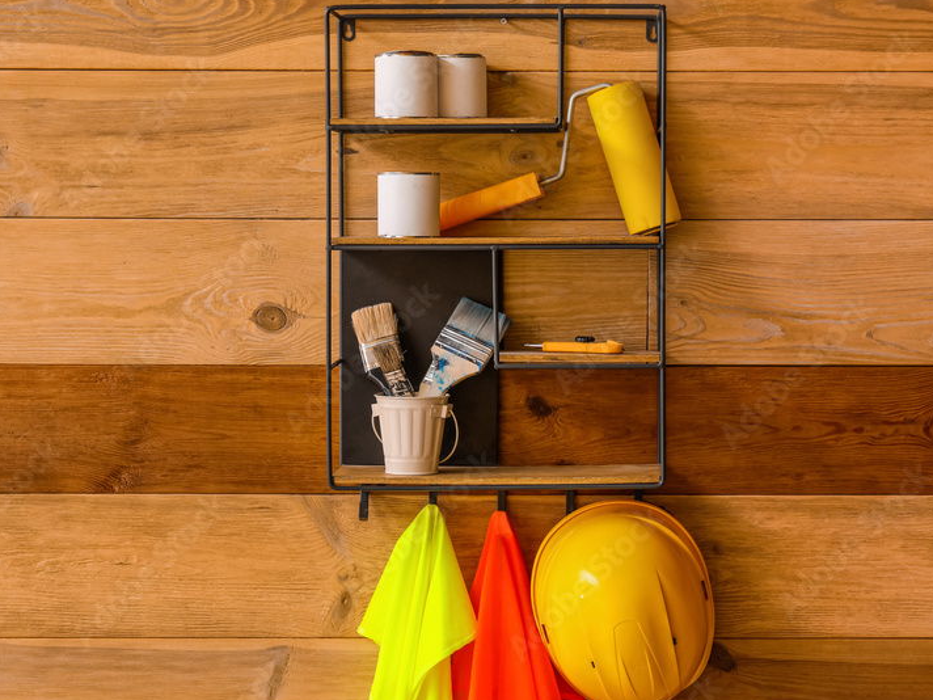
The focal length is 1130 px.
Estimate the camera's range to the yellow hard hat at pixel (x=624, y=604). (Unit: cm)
138.4 cm
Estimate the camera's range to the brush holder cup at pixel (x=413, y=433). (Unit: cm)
140.5 cm
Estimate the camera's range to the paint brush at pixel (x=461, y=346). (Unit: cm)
148.7 cm
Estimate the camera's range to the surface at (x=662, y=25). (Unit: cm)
148.3 cm
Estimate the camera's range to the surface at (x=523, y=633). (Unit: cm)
146.7 cm
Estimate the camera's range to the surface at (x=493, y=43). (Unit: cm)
151.0 cm
